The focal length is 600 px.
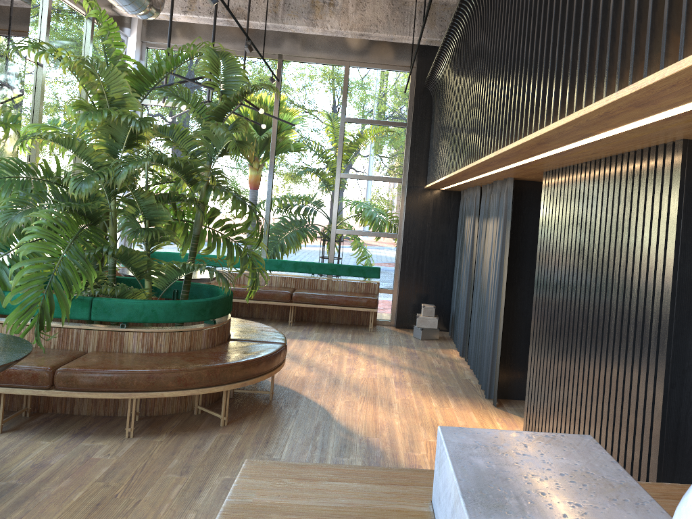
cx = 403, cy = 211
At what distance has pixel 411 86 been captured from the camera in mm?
8755

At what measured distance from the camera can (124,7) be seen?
615 centimetres

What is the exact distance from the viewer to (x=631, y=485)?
0.99 m

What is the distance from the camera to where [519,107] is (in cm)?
335

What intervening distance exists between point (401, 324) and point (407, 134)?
9.03ft

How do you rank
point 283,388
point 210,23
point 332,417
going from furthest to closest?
point 210,23, point 283,388, point 332,417

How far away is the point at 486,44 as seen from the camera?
4.56 meters

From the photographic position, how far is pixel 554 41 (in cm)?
275

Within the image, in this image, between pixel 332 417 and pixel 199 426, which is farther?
pixel 332 417

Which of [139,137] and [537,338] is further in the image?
[139,137]

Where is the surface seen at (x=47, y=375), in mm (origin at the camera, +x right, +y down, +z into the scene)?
(-2262, 1043, 3819)

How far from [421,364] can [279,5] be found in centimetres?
490

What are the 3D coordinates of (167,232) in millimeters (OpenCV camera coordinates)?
(-1860, 168, 4731)

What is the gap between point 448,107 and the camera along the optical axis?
21.9 ft

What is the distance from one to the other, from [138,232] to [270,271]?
438 centimetres

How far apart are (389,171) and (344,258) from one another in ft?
4.67

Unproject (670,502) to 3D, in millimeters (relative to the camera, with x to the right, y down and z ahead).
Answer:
(571, 620, 1279)

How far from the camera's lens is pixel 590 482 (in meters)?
0.99

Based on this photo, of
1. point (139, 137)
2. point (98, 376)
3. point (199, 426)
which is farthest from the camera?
point (139, 137)

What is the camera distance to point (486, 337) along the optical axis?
5760 mm

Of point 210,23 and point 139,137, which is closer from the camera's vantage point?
point 139,137

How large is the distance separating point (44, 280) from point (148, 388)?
103 centimetres

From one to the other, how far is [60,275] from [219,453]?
1663mm
